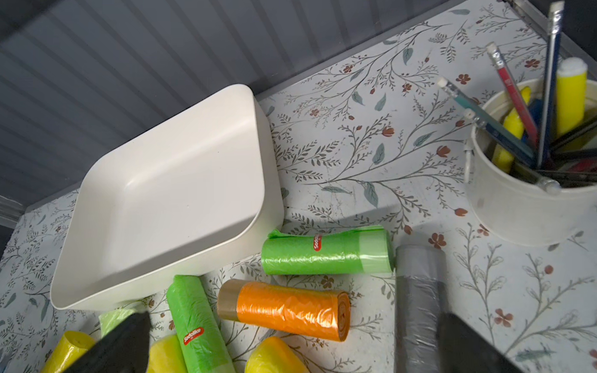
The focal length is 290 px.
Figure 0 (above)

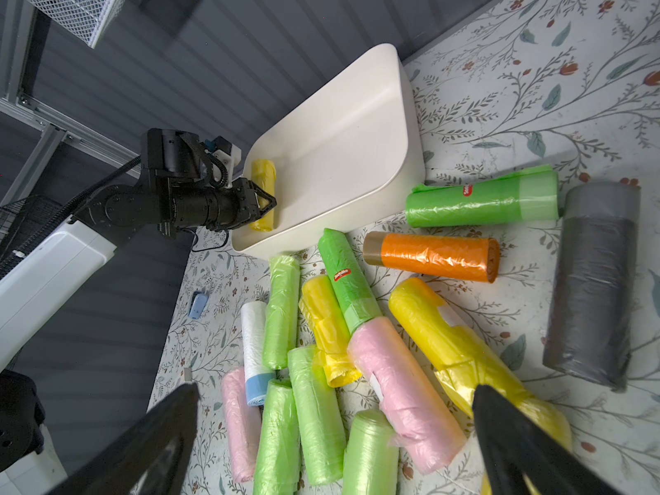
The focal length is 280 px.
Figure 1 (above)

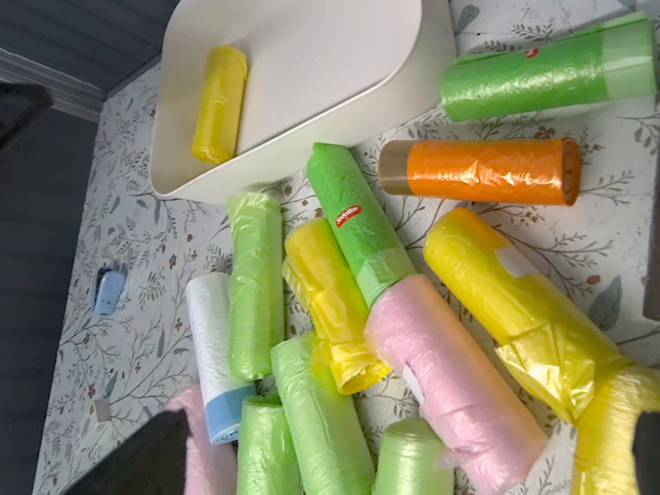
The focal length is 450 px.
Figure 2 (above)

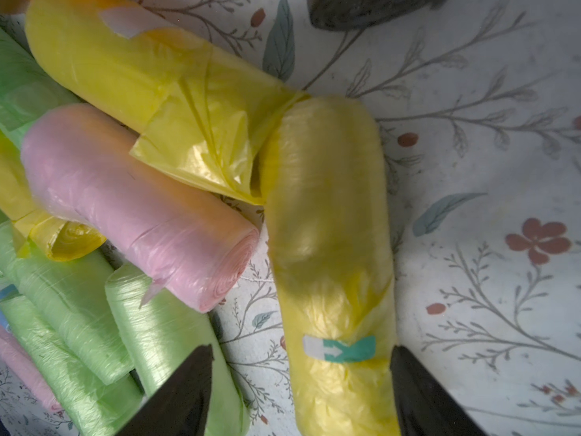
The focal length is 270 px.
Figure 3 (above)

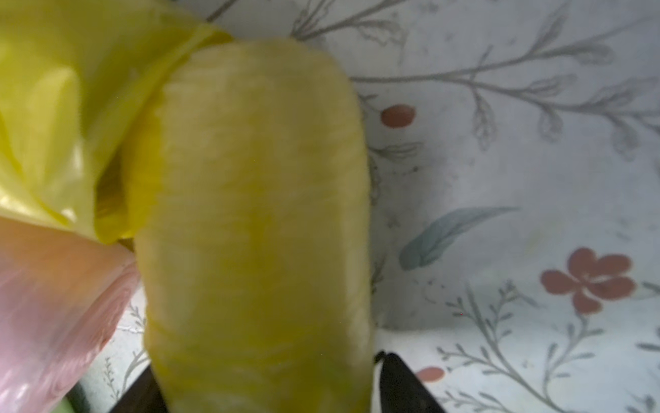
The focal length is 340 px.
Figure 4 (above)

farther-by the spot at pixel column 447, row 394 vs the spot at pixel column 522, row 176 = 29 mm.
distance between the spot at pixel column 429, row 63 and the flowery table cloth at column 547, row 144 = 33 mm.
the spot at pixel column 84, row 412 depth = 146 mm.
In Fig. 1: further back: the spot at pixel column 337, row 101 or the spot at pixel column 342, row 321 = The spot at pixel column 337, row 101.
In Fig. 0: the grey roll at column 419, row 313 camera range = 264 mm.
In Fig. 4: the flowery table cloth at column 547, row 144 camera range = 89 mm.
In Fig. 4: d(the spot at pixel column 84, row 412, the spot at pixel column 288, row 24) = 176 mm.
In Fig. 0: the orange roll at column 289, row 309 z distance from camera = 307 mm.
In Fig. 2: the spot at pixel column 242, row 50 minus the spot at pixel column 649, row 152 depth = 338 mm.
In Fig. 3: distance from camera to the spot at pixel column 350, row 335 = 100 mm.
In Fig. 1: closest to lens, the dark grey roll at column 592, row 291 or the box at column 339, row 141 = The dark grey roll.
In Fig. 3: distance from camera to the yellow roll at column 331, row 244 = 92 mm.
